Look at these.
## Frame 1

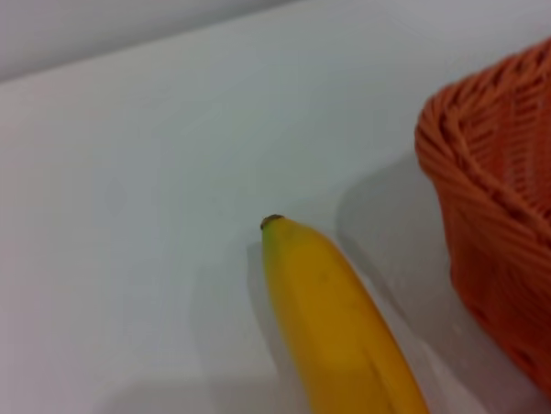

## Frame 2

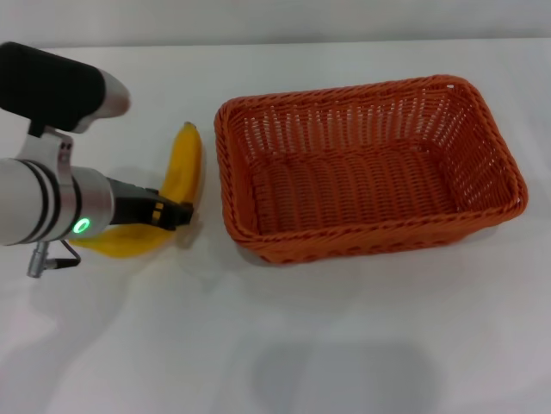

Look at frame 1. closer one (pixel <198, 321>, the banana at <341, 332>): The banana at <341, 332>.
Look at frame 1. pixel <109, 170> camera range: 315 mm.
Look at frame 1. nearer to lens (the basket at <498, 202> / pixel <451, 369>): The basket at <498, 202>.
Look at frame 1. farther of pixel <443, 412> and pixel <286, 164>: Pixel <286, 164>.
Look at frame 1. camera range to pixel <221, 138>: 332 mm.
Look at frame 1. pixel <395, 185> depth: 313 mm.
